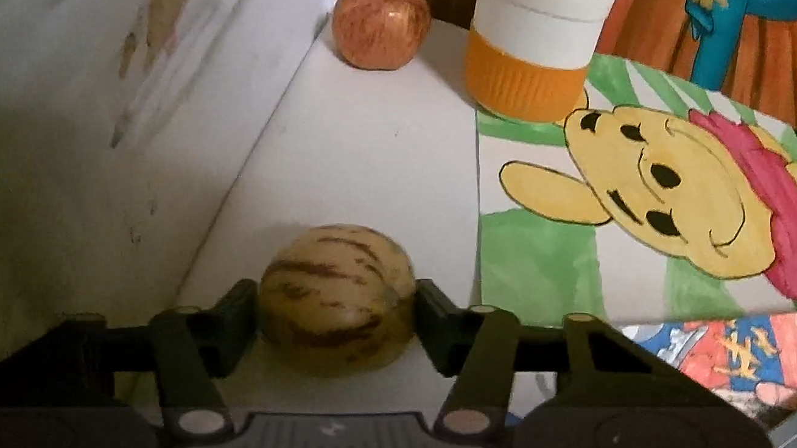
### Should the round tan speckled fruit @ 337,293 go down or up in the frame in order to reach the red apple?
Up.

### Estimate the width of the round tan speckled fruit @ 337,293: is it above 3 cm?
Yep.

### If the round tan speckled fruit @ 337,293 is the reference, is the red apple closer to the camera or farther away?
Farther.

